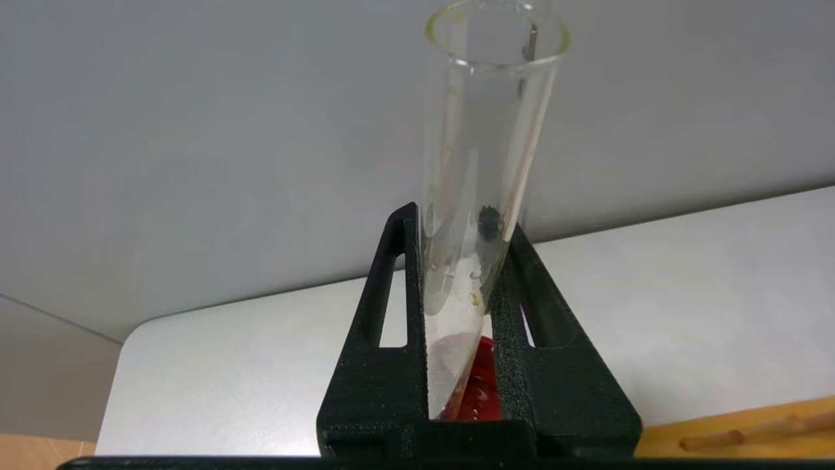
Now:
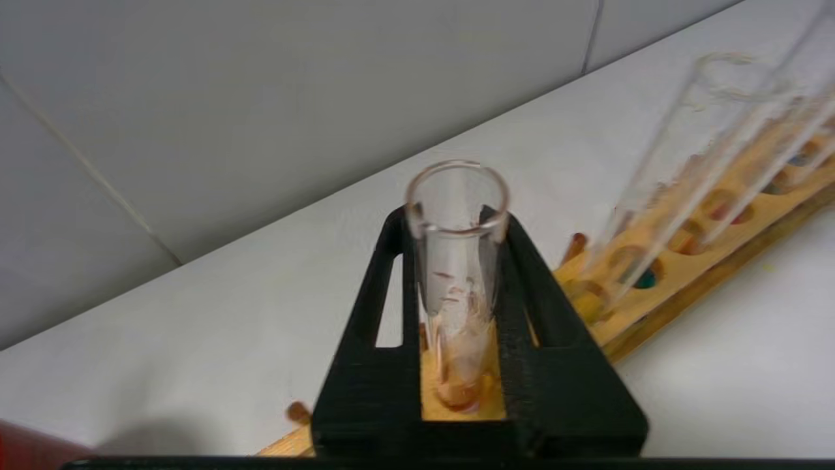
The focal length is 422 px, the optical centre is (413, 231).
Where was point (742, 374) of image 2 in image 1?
out of view
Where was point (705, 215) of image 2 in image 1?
out of view
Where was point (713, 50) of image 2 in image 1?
out of view
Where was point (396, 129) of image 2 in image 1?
[758, 176]
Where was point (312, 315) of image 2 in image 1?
[652, 329]
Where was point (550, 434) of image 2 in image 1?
on the gripper
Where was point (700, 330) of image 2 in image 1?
out of view
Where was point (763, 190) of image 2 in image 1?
out of view
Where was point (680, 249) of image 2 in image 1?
out of view
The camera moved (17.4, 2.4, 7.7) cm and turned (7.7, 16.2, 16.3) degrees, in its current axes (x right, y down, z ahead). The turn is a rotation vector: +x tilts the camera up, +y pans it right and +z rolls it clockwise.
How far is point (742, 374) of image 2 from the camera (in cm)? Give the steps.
Same point in image 1: out of view, so can't triangulate
Depth by eye ≈ 23.0 cm
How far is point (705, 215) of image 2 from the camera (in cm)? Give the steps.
Same point in image 1: out of view, so can't triangulate
Depth by eye ≈ 18.4 cm
